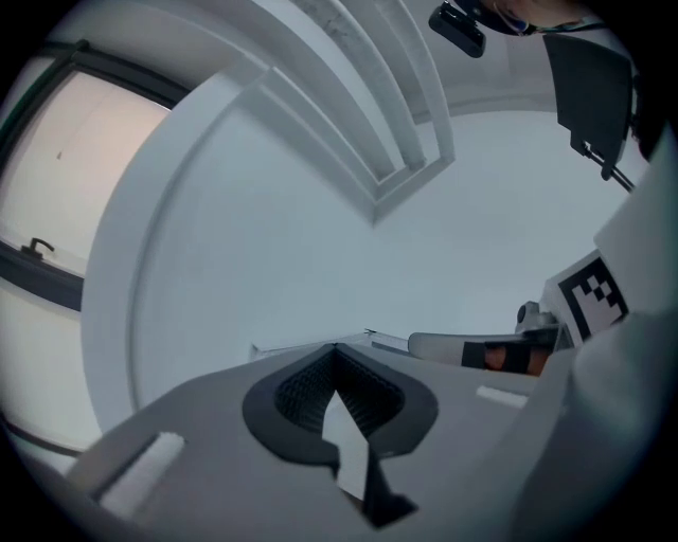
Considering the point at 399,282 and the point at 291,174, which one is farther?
the point at 399,282

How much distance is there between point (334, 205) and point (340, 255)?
9.08 inches

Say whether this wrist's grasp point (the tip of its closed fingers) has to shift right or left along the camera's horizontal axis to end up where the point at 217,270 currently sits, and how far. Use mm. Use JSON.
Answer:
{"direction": "left", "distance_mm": 309}

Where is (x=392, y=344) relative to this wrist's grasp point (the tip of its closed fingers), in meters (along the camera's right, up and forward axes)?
(0.151, -0.166, 0.314)

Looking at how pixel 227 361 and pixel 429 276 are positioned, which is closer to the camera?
pixel 227 361

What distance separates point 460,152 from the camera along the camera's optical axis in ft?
2.395

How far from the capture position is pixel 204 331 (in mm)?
319

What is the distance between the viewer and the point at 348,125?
729 mm

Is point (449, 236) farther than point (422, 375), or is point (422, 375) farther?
point (449, 236)

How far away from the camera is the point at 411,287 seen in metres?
0.761

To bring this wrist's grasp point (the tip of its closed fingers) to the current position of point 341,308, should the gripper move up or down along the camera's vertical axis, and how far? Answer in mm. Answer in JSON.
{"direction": "down", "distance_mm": 138}

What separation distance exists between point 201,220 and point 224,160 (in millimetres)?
182

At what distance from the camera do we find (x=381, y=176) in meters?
1.058

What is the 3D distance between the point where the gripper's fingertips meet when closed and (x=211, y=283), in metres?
0.392

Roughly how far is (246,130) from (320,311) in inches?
27.54

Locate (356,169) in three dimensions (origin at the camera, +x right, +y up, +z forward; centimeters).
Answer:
(11.2, 58.2, 85.1)

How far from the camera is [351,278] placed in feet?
2.665

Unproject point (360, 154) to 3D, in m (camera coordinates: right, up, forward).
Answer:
(0.148, 0.731, 0.886)

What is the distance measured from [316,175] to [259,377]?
701mm

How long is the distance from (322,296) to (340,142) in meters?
0.802

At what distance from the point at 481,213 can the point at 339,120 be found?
2.927 ft

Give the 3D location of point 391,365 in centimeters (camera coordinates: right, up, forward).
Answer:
(2.8, -5.1, 7.5)

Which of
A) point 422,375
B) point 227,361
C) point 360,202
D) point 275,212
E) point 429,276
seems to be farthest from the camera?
point 360,202

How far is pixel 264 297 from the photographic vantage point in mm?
454

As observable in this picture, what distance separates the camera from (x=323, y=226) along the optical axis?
25.52 inches

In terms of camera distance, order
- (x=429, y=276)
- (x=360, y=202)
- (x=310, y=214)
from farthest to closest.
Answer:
(x=360, y=202) > (x=429, y=276) > (x=310, y=214)

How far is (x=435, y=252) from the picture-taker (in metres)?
0.728
